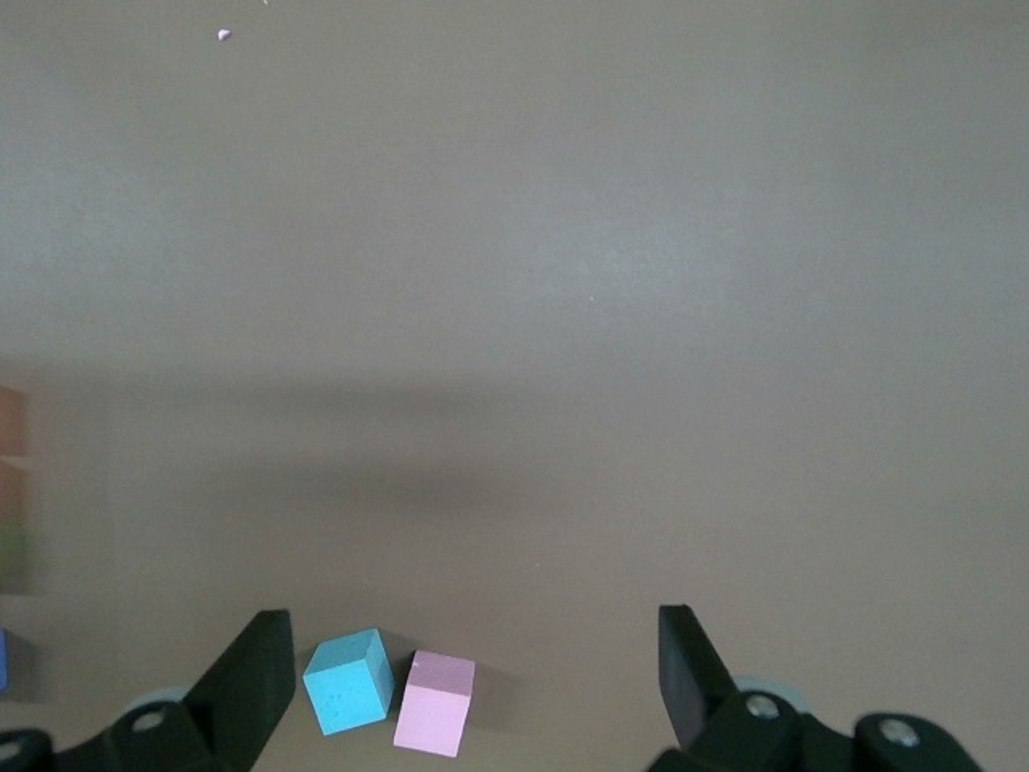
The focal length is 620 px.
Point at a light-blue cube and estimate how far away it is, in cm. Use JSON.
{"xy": [348, 676], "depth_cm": 55.4}
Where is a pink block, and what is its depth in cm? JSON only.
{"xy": [438, 695], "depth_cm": 55.6}
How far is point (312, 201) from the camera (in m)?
0.553
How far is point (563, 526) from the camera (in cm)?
59.0
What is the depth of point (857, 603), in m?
0.601
